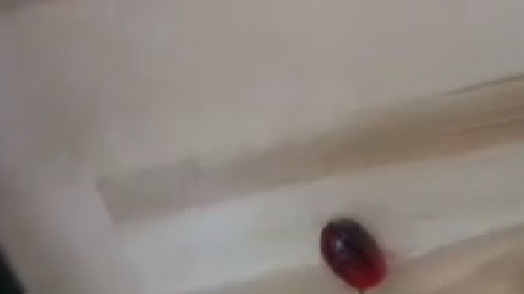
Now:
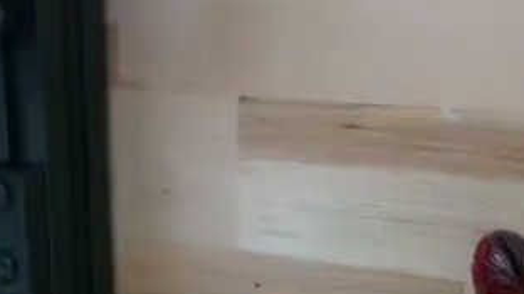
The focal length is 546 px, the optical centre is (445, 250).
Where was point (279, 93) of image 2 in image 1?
[126, 169]
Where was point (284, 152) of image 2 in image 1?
[150, 213]
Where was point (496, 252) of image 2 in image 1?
[334, 240]
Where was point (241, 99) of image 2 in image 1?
[99, 185]
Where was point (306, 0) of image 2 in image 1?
[114, 90]
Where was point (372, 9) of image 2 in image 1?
[168, 81]
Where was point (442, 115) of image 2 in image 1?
[258, 145]
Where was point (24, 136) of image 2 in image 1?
out of view
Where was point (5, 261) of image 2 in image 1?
out of view
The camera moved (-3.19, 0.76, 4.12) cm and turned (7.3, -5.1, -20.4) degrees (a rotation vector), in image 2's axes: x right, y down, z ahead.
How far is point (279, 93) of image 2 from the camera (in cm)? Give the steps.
Match in image 1: (126, 169)
Lens distortion: small
Without the rotation = (126, 169) rotated by (-7.3, 5.1, 20.4) degrees = (226, 149)
Disparity in y = 149 − 93 = 56 px
Pixels from centre = 149 − 250 = -101 px
Depth = (focal length × move down − pixels from centre × move ahead) ÷ disparity = (546 × 0.76 − (-101) × 4.12) ÷ 56 = (414.96 − (-416.12)) ÷ 56 = 831.08 ÷ 56 = 14.8 cm
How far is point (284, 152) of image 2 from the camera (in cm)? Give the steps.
Match in image 1: (150, 213)
Lens distortion: small
Without the rotation = (150, 213) rotated by (-7.3, 5.1, 20.4) degrees = (230, 194)
Disparity in x = 230 − 284 = -54 px
Pixels from centre = 230 − 445 = -215 px
Depth = (focal length × move right − pixels from centre × move ahead) ÷ disparity = (546 × (-3.19) − (-215) × 4.12) ÷ (-54) = (-1741.74 − (-885.8)) ÷ (-54) = -855.94 ÷ (-54) = 15.9 cm
